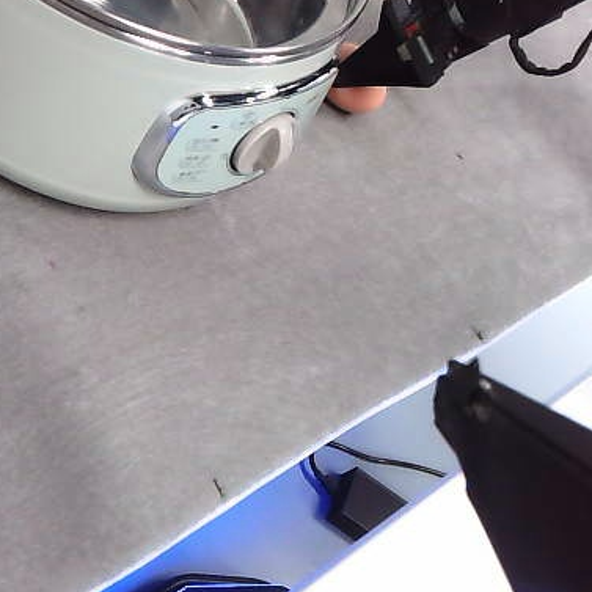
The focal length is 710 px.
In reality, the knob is 3.4 cm wide.
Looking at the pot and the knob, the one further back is the knob.
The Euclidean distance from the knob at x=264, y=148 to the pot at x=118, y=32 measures 9.9 cm.
